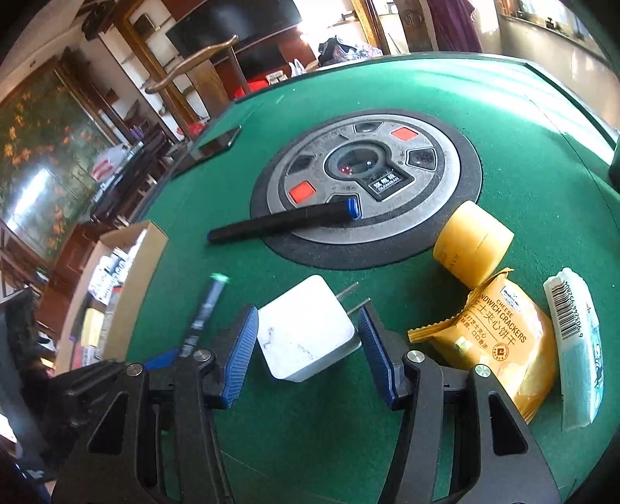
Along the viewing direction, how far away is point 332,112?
29.6 cm
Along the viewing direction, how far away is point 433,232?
14.4 cm
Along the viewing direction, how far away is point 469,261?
9.6 cm
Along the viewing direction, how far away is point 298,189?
22.1 cm
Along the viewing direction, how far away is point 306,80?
46.2 cm
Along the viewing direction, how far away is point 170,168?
45.7 cm
